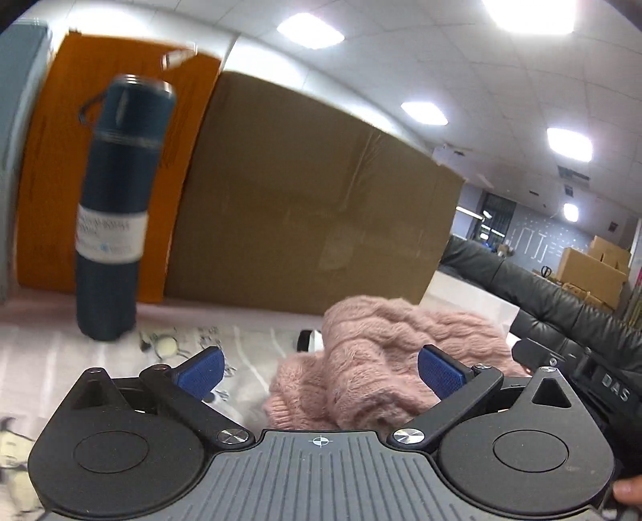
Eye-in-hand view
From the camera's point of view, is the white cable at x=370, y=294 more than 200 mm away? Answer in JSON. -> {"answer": null}
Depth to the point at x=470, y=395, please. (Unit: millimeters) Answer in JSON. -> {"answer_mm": 75}
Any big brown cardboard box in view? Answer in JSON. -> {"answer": true}
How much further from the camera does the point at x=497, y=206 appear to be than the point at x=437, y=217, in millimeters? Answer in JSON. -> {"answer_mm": 5292}
